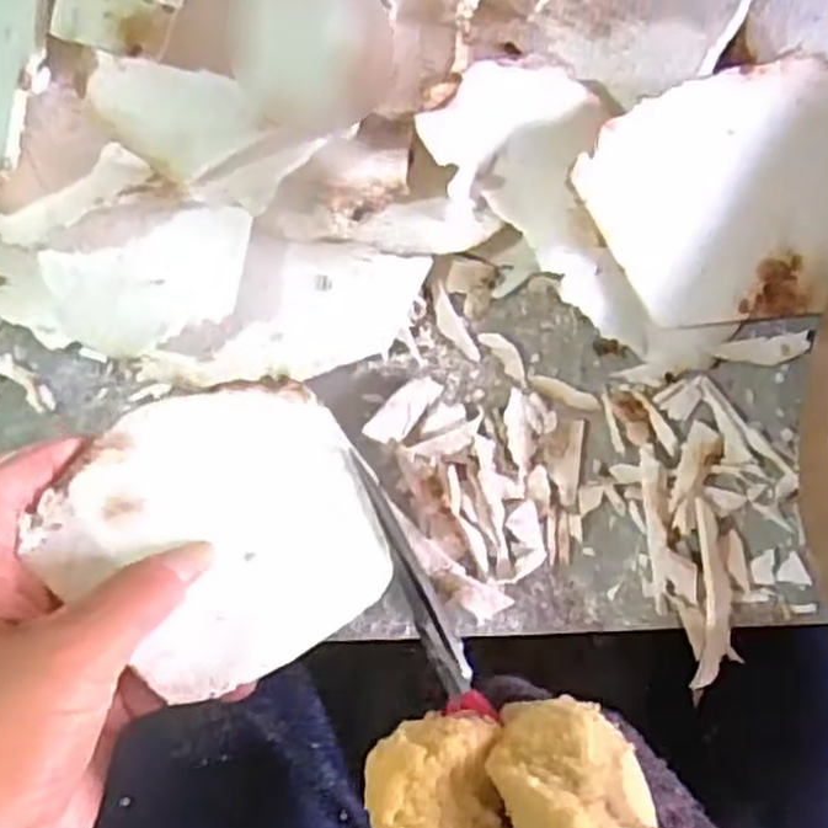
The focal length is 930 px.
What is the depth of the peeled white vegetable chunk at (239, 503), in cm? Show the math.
Opposite edges: (62, 602), (336, 420)
Actual size ≈ 11.2 cm
Size in pixels = √((336 - 62)² + (602 - 420)²) = 329 px
Depth = focal length · actual size / size in pixels = 930 · 11.2 / 329 = 31.7 cm
